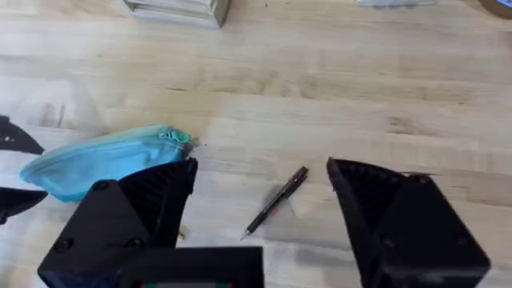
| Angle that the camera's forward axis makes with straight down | 15 deg |
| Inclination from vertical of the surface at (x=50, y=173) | 35 deg |
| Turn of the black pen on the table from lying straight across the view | 47 deg |
